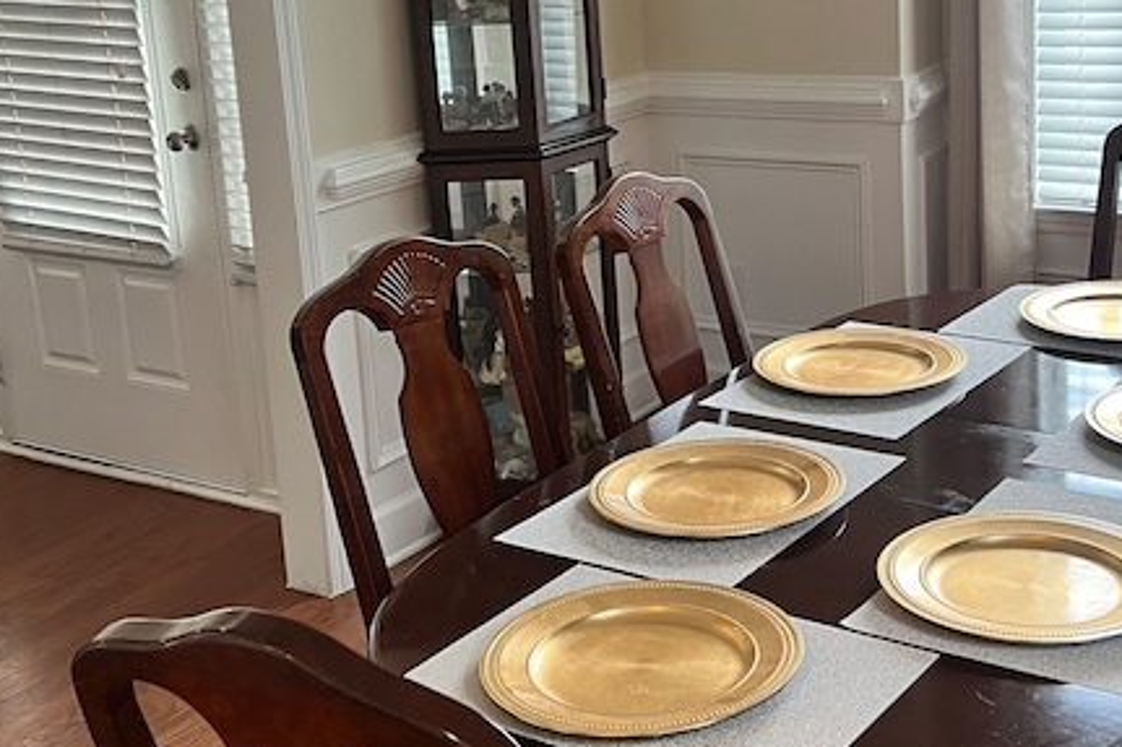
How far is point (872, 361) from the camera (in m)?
2.47
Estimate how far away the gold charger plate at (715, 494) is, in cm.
203.5
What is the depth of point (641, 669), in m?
1.64
